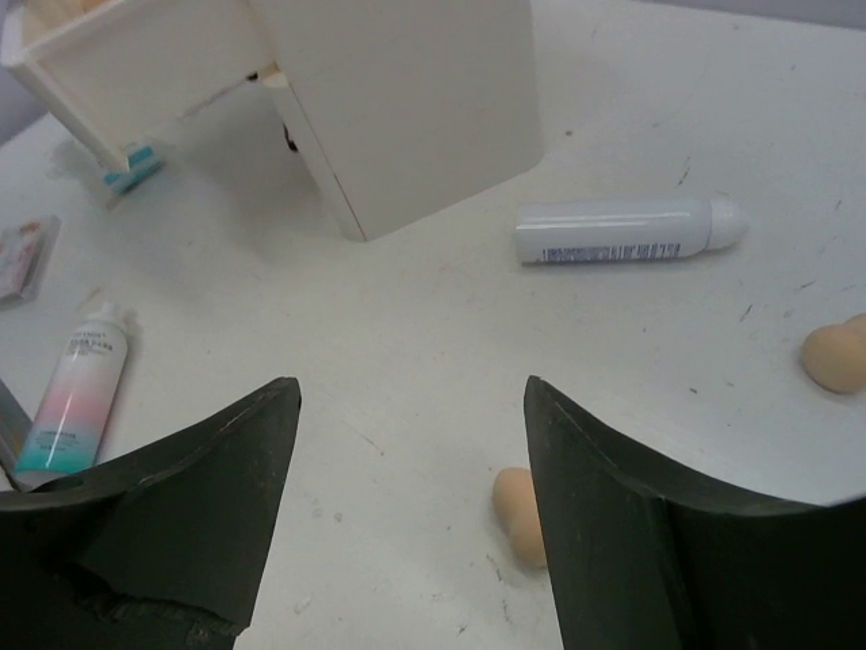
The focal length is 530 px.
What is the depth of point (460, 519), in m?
0.317
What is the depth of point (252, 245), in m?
0.495
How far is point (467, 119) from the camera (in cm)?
40.2
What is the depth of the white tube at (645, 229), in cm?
35.3
